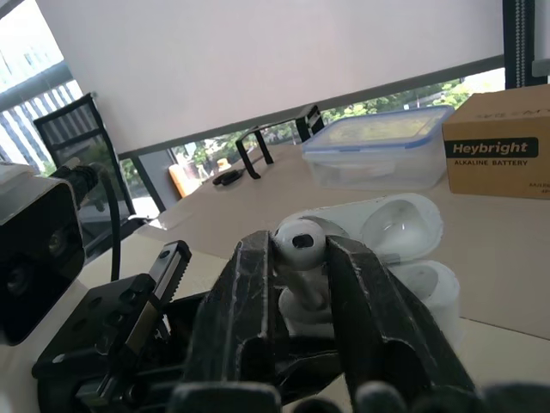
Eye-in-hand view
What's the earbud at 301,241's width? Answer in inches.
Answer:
0.6 in
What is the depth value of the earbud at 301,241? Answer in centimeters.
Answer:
9.5 cm
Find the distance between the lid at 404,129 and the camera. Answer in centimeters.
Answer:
43.7 cm
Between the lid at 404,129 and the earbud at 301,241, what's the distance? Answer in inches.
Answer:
15.5 in
